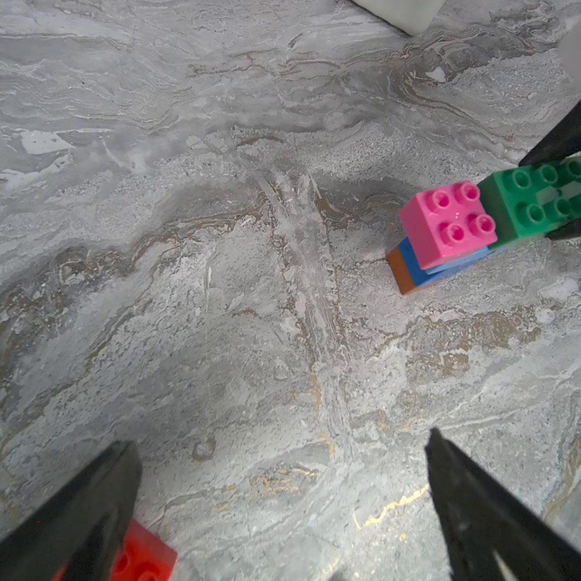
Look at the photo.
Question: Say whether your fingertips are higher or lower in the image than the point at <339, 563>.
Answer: higher

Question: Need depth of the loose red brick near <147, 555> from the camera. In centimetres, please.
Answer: 16.1 cm

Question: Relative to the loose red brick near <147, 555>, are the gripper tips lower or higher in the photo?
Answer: higher

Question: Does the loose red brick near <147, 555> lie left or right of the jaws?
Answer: left

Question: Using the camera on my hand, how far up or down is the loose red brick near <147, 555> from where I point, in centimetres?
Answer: 10.0 cm down

